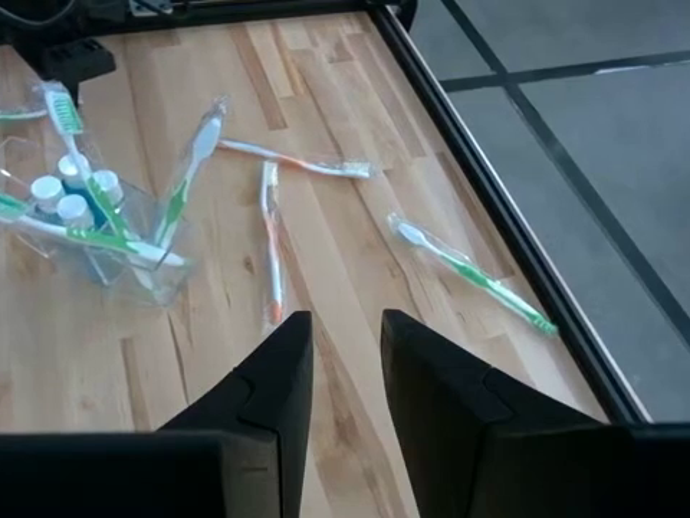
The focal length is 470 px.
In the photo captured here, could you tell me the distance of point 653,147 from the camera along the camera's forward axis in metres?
2.000

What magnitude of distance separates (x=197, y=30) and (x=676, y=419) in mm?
1599

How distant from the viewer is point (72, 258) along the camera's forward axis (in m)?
0.421

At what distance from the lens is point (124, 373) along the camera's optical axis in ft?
1.256

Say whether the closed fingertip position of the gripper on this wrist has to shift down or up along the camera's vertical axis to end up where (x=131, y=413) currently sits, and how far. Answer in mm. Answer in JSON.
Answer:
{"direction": "down", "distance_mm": 108}

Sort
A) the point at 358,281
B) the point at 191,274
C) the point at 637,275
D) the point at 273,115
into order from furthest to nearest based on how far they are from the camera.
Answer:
1. the point at 637,275
2. the point at 273,115
3. the point at 358,281
4. the point at 191,274

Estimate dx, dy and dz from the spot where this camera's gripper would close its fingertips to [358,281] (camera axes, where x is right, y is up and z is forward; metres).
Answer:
(0.010, -0.004, 0.360)

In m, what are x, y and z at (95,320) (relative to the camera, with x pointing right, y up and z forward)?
(-0.221, -0.054, 0.399)

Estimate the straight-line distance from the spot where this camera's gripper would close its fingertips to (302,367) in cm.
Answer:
3.2

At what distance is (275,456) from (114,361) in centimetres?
38.5

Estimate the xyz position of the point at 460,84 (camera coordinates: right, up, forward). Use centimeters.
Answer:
(47.3, 72.1, 196.8)

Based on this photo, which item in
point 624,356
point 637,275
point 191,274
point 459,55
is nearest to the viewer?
point 191,274

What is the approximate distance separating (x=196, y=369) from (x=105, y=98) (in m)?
0.341

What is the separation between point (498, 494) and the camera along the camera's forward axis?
0.062 m

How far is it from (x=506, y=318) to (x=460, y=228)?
0.109m

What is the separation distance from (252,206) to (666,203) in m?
1.899

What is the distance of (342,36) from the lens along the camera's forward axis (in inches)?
25.68

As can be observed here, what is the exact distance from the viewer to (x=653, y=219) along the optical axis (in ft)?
5.914

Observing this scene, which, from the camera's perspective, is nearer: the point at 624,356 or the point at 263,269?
the point at 263,269

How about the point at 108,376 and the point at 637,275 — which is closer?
the point at 108,376

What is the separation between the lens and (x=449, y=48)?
207.3 cm

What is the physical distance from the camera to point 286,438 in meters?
0.064

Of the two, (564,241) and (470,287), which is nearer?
(470,287)

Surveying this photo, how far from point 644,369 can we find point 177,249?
4.982 ft

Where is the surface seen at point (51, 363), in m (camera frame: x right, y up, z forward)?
(-0.247, -0.087, 0.374)

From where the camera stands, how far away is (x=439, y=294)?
1.575 feet

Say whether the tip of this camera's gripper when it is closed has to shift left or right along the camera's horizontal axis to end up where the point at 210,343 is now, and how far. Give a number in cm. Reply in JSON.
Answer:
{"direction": "left", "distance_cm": 12.2}
